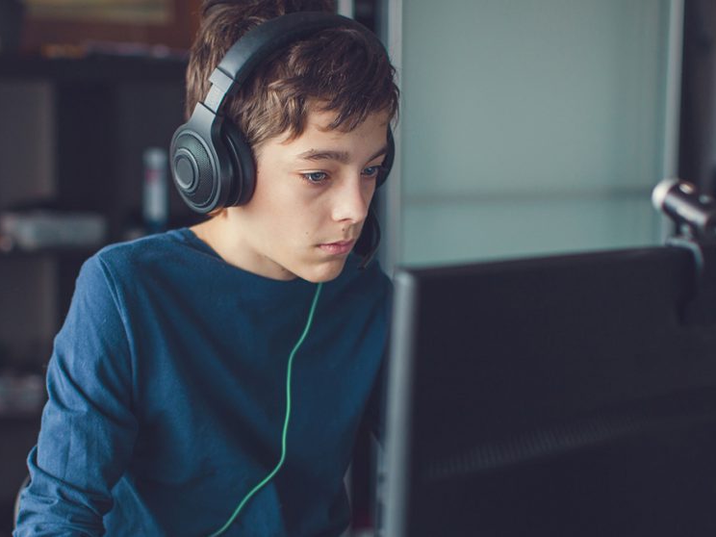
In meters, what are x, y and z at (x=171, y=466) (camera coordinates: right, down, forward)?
(-0.19, 0.20, 1.01)

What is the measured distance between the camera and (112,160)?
2.61 m

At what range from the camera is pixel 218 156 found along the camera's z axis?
0.94 metres

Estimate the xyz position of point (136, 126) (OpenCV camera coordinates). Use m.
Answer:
(-0.64, -0.41, 2.80)

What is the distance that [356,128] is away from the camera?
940 millimetres

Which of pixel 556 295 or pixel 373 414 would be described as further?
pixel 373 414

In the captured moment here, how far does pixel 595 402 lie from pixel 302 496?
1.94 feet

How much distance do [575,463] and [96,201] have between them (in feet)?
7.58

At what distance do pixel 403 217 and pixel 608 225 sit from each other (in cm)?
62

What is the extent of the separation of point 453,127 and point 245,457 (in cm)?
144

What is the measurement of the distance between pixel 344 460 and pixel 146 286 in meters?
0.30

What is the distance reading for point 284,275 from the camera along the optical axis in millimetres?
1086

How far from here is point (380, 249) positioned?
2250 mm

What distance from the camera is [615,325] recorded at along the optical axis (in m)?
0.55

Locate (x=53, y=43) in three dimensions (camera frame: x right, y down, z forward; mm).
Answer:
(-870, -643, 2804)

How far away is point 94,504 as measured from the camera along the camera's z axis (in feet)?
2.95

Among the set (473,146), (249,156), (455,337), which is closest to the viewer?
(455,337)

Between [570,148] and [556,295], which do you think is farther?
[570,148]

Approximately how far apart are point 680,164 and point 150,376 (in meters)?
1.95

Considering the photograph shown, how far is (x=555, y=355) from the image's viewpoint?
0.53 metres

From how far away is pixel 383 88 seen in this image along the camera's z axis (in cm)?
98

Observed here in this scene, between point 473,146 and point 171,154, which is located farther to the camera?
point 473,146

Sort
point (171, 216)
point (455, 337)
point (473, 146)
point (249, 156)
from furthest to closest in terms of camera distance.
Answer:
point (171, 216)
point (473, 146)
point (249, 156)
point (455, 337)
